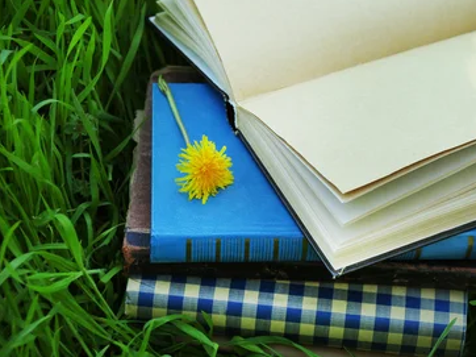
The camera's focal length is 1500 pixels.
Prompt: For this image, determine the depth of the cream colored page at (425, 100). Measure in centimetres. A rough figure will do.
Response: 89 cm

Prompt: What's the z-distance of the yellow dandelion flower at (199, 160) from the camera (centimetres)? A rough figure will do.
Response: 88 cm

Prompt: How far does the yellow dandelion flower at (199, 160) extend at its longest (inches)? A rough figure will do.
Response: 3 in

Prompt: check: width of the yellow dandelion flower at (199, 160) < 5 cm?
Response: yes

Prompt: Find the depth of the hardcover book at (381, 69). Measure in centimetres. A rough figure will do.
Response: 92 cm

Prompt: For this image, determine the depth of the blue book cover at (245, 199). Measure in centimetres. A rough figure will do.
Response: 88 cm

